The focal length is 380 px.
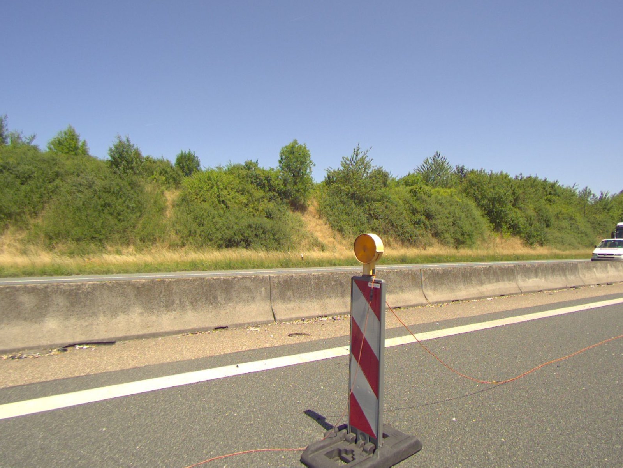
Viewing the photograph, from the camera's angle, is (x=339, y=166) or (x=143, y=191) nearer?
(x=143, y=191)

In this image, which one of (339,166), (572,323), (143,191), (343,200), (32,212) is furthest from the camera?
(339,166)

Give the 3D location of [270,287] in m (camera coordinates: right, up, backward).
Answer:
(-0.74, -0.92, -6.86)

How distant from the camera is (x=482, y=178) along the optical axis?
180 ft

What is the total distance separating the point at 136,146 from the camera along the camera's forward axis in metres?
29.8

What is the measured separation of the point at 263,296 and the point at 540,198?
246ft

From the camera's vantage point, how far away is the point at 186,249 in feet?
83.5

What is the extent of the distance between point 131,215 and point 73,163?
6.33 meters

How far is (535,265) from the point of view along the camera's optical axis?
12215 mm

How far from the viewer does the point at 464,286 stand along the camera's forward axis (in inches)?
391

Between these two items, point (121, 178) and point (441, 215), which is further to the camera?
point (441, 215)

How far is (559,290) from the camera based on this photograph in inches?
450

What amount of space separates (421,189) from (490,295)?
1533 inches

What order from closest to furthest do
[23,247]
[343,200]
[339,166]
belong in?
1. [23,247]
2. [343,200]
3. [339,166]

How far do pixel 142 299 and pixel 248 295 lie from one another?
1.73 metres

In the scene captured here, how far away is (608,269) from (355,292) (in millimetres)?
12635

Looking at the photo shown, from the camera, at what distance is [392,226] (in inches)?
1572

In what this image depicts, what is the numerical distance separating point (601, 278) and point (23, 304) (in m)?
17.3

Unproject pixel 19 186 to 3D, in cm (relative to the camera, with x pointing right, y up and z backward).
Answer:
(-1882, 296, -2382)

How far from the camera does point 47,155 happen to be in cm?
2641

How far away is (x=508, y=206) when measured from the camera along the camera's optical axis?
176 feet

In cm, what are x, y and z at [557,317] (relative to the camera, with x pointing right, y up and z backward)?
(468, -153, -755)

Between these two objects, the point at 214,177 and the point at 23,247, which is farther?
the point at 214,177
